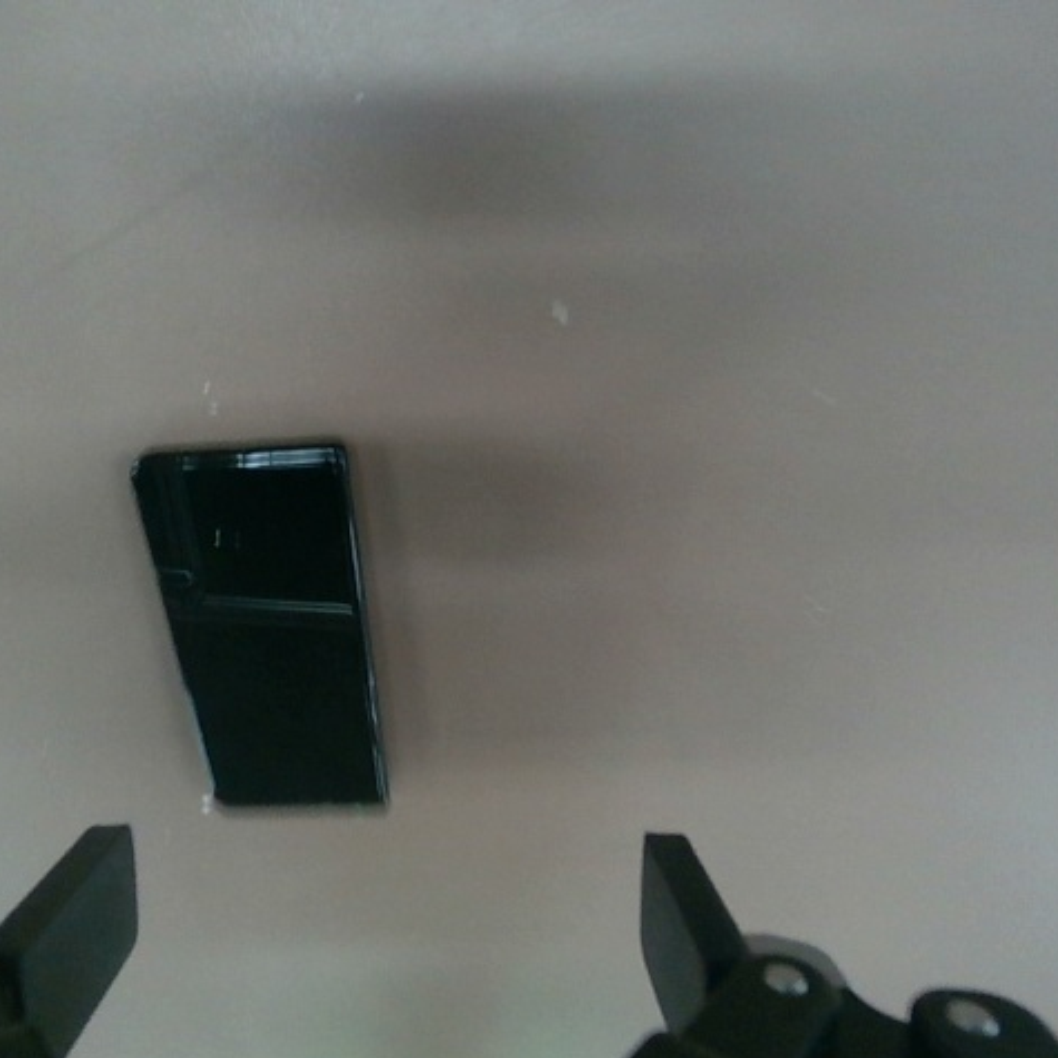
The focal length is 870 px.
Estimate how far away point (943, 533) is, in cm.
29.7
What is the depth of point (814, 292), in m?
0.255
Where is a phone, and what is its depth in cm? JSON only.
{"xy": [252, 535], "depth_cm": 29.0}
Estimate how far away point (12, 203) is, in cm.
24.2
